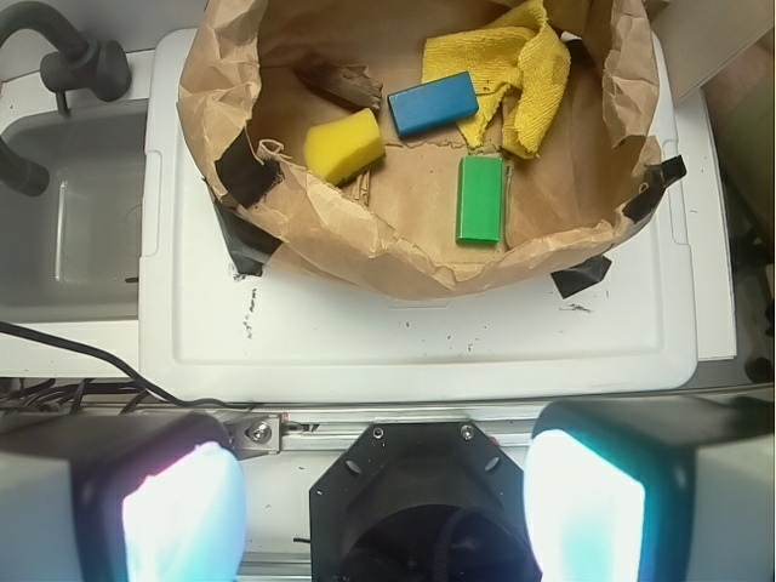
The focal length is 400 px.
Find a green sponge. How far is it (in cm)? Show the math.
Pixel: (483, 201)
Opposite edges: (480, 155), (480, 244)
Size in pixels = 244 - 155 = 89 px
True size ≈ 6.4 cm
Depth = focal length * true size / size in pixels = 400 * 6.4 / 89 = 28.8 cm
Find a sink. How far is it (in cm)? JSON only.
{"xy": [67, 220], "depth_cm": 31.2}
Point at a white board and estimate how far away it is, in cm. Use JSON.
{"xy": [426, 338], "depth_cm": 28.7}
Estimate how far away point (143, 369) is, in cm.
29.3
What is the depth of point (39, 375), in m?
0.300
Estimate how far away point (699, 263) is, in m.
0.288
